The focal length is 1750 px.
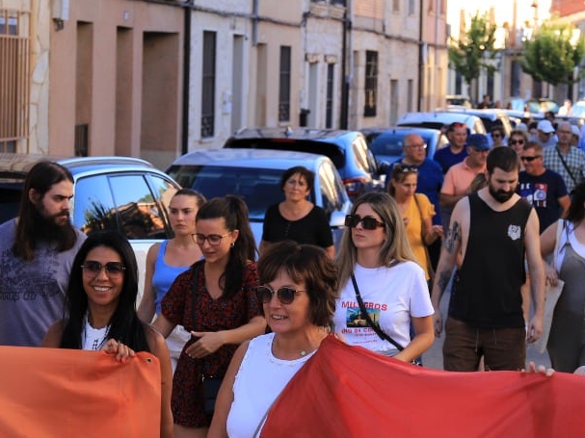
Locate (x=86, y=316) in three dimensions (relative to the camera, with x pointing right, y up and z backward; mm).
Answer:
(-746, -355, -6490)

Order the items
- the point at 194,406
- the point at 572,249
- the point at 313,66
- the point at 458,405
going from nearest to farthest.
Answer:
the point at 458,405, the point at 194,406, the point at 572,249, the point at 313,66

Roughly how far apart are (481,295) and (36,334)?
2.94 m

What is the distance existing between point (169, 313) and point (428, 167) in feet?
32.5

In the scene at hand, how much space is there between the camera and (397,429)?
203 inches

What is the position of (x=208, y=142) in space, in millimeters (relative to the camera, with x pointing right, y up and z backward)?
(-1383, 1266, -29467)

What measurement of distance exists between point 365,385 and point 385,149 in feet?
75.6

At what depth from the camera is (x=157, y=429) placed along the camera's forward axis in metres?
5.70

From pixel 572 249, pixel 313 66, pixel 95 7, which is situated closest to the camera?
pixel 572 249

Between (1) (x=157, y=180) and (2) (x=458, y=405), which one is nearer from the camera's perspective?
(2) (x=458, y=405)

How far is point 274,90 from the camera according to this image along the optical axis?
3482 cm

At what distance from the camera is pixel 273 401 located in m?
5.38

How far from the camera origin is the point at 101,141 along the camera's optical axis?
23631mm

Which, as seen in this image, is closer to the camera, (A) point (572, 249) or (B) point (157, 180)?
(A) point (572, 249)

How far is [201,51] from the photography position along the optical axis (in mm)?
28935

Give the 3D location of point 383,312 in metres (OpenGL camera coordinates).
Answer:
(0.37, -0.38, -7.15)

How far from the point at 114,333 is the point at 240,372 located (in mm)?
873

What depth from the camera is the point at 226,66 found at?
30.6 m

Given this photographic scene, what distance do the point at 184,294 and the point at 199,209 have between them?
373 mm

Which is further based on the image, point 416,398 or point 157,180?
point 157,180

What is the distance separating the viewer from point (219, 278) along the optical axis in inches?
298

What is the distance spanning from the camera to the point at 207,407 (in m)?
7.50

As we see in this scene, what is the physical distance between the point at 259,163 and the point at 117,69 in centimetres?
1121
